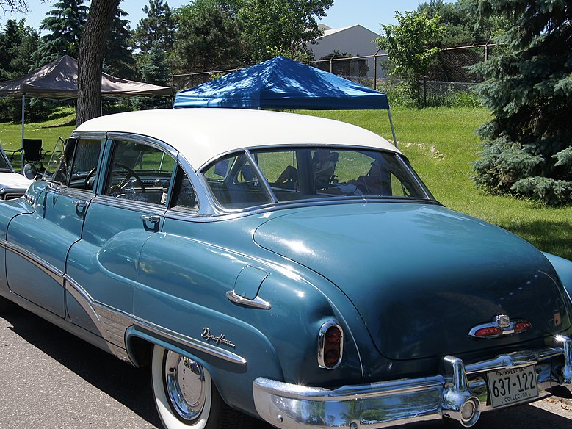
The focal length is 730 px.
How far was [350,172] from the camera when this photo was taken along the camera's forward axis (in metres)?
4.83

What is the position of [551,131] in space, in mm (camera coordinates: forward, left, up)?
(13842, -4932, 1536)

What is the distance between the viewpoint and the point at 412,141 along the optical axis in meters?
19.3

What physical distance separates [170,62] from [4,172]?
51.1m

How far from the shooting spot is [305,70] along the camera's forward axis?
43.3 ft

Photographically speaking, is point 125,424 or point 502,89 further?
point 502,89

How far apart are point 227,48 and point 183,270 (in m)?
56.3

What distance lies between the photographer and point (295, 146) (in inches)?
184

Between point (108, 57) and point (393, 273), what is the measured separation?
60.5 m

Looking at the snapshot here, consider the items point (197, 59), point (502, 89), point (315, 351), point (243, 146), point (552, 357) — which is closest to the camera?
point (315, 351)

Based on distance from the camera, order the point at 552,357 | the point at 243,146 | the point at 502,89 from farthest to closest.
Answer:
the point at 502,89 > the point at 243,146 > the point at 552,357

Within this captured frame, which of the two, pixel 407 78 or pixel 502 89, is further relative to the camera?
pixel 407 78

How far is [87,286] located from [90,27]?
8.08 m

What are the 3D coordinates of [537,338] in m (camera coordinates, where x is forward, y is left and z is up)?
(3.81, -1.29, -0.64)

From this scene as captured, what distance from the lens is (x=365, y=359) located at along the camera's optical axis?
329 cm

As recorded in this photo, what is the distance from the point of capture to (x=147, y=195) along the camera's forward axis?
4.77 metres

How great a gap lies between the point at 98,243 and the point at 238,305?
169 cm

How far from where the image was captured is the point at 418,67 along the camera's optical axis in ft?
86.6

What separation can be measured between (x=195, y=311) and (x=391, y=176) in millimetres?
1863

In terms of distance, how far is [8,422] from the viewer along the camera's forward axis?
4.36m

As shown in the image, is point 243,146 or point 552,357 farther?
point 243,146

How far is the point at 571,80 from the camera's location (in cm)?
1240

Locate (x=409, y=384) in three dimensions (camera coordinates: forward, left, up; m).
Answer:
(3.26, -0.55, -0.76)
